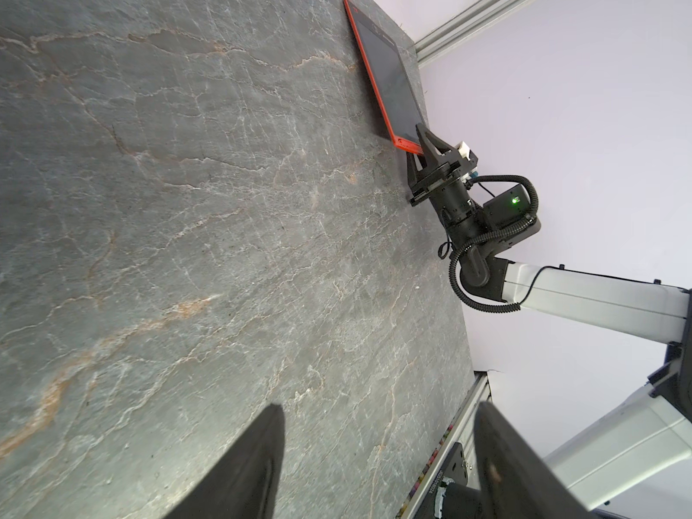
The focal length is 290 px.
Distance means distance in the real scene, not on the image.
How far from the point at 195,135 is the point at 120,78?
0.165 feet

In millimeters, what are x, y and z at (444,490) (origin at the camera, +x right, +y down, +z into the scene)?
(145, 315, 416)

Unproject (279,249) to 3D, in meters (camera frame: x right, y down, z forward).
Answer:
(-0.061, -0.009, 0.283)

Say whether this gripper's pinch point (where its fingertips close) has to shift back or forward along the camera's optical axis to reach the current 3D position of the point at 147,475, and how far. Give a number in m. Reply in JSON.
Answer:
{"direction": "forward", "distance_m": 0.095}

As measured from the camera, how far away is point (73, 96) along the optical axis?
188mm

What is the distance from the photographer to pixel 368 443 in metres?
0.338

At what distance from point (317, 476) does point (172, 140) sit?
11.64 inches

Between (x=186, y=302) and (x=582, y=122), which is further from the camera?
(x=582, y=122)

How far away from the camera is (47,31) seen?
0.184 m

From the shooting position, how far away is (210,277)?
23.3cm

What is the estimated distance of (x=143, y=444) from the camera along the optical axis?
7.52 inches

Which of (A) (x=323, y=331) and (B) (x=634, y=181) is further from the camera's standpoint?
(B) (x=634, y=181)

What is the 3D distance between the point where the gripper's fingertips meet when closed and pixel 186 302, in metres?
0.174

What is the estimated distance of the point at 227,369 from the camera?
0.765ft

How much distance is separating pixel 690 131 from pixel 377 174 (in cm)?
51.5

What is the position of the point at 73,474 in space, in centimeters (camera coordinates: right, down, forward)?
(-14.2, 10.6, 16.9)

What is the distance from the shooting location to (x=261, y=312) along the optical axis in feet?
0.852

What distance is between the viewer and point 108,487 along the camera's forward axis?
177mm

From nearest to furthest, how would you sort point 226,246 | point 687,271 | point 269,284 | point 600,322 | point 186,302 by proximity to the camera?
point 186,302 → point 226,246 → point 269,284 → point 600,322 → point 687,271

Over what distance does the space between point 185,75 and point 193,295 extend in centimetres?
16.1

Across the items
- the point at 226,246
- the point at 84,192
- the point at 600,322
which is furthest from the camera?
the point at 600,322

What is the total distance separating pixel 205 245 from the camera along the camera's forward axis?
0.233m

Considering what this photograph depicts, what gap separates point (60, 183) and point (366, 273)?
27.9 cm

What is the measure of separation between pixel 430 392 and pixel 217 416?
0.342 meters

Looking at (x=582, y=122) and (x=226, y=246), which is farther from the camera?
(x=582, y=122)

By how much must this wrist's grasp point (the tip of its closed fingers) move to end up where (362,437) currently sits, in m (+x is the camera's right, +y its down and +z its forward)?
(0.011, 0.139, 0.235)

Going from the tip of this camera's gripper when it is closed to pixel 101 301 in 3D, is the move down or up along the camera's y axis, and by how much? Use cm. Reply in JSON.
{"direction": "up", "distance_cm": 2.6}
